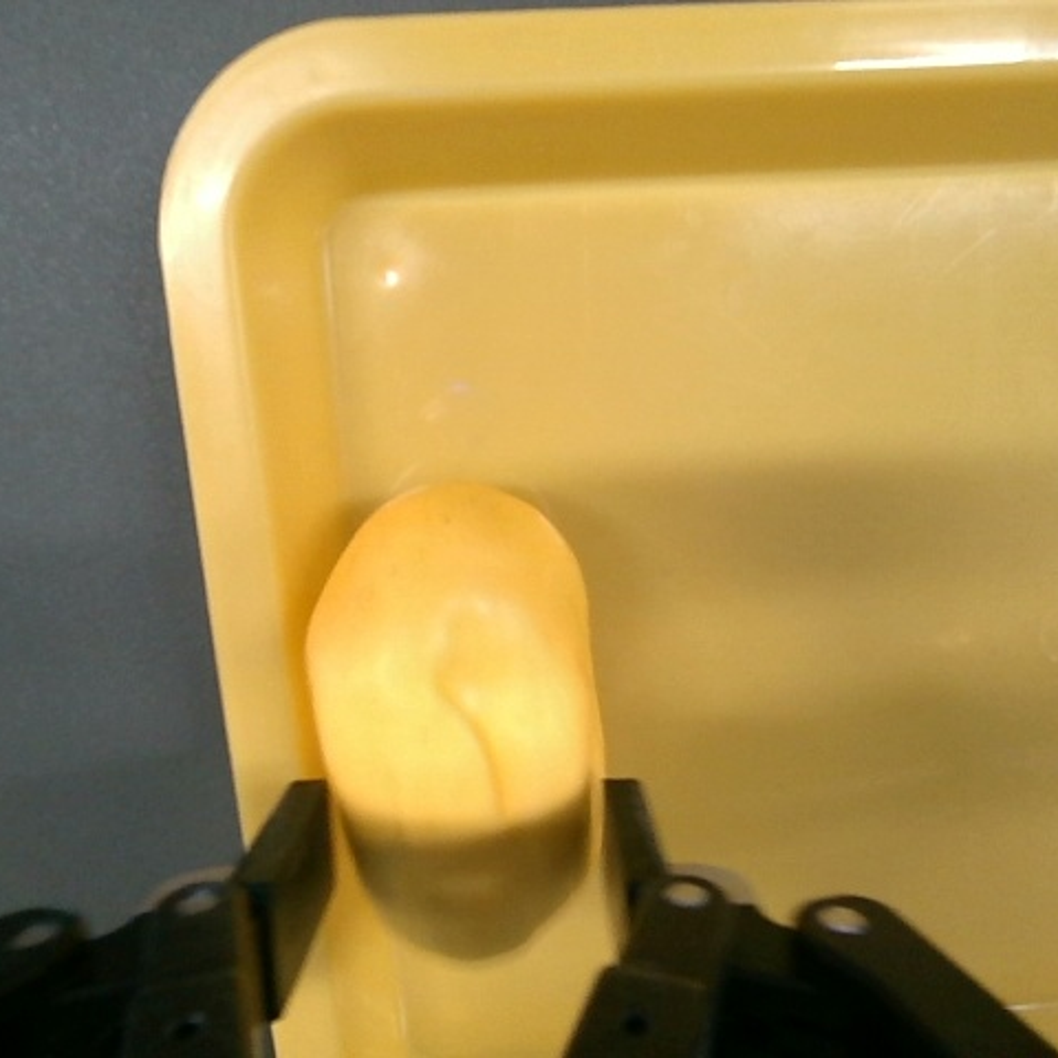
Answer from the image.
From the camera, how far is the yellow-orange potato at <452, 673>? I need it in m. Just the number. 0.147
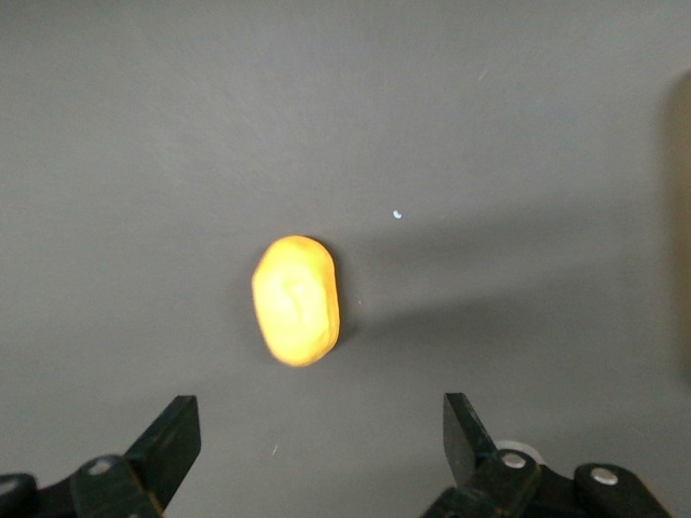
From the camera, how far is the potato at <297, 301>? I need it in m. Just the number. 0.275
